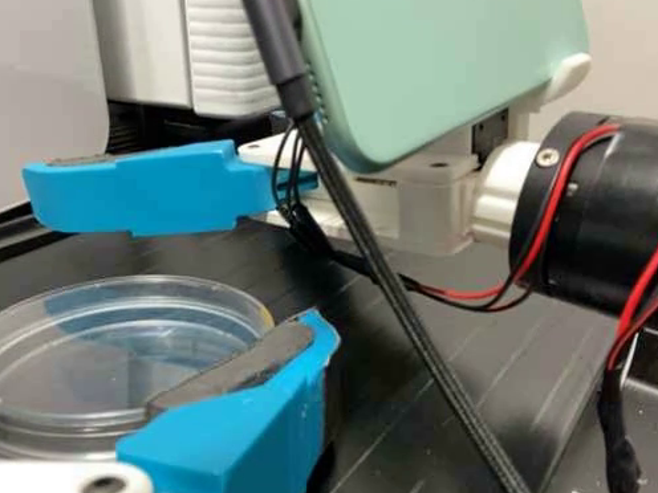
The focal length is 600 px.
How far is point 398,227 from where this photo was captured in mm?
170

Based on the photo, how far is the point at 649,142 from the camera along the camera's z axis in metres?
0.139

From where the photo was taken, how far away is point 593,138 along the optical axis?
14.3 centimetres

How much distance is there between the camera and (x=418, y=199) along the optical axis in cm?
16.2

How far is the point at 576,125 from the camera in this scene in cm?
14.9

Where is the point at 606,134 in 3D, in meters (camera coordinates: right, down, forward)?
(0.064, -0.026, 0.143)

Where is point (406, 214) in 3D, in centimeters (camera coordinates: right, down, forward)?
(2.1, -0.9, 16.6)

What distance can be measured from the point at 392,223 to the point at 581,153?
0.052 metres

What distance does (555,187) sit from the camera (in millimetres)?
142

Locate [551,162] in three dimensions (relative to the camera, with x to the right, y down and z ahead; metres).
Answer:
(0.052, -0.020, 0.144)

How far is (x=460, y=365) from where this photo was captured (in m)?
0.218

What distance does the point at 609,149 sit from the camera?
141mm

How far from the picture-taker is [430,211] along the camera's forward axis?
161mm

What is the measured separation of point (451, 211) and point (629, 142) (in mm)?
43
